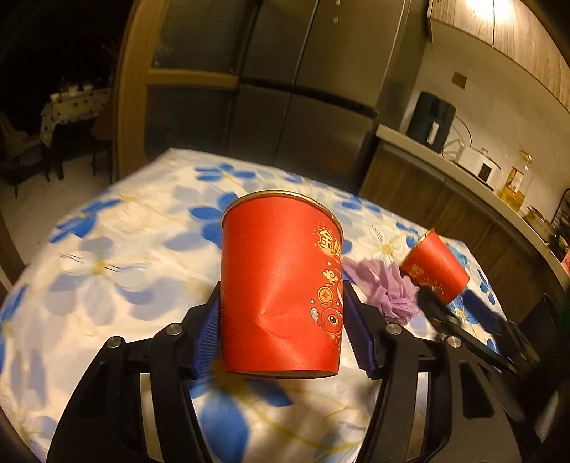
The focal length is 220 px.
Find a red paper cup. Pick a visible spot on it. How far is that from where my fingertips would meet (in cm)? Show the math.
Where the fingertips would meet: pixel (283, 290), depth ~ 13.1 cm
Red paper cup: pixel (281, 242), depth ~ 9.5 cm
Forward = object depth - fingertip depth = 9.5 - 13.1 = -3.6 cm
Right of the fingertips ~ 0.0 cm
Down from the fingertips ~ -3.1 cm
Straight-line distance = sqrt(forward**2 + right**2 + down**2) = sqrt((-3.6)**2 + 0.0**2 + (-3.1)**2) = 4.8 cm
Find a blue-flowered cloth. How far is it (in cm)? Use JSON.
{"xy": [123, 266], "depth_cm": 14.8}
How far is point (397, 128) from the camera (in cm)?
106.9
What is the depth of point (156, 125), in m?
0.801
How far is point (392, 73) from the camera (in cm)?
59.2
